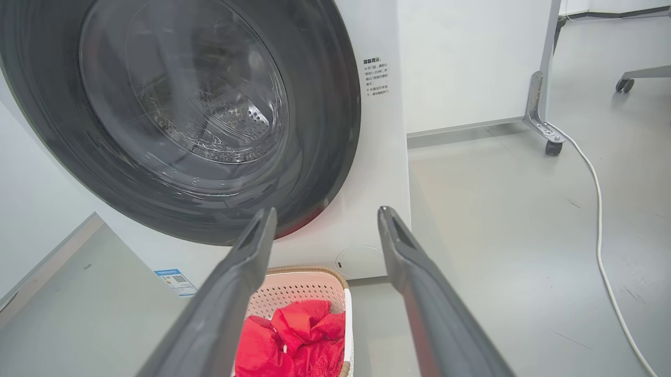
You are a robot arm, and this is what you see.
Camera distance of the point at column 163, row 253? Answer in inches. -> Roughly 22.1 in.
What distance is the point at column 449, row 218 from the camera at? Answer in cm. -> The camera is 72.3 cm from the point at column 449, row 218.
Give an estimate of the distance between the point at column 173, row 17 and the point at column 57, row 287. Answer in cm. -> Best guess: 111.5 cm.
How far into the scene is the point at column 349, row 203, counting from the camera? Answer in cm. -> 46.8 cm from the camera.
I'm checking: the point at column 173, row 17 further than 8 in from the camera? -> Yep
